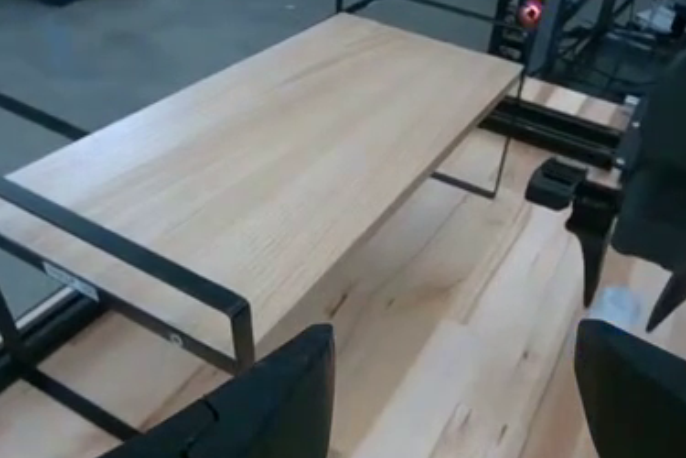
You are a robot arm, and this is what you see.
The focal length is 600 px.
Prompt: Relative to where the hand is now, is the shelf board seen at 267,158 left or right?
Response: left

Prompt: i need the depth for the shelf board seen at 267,158
Response: about 15 inches

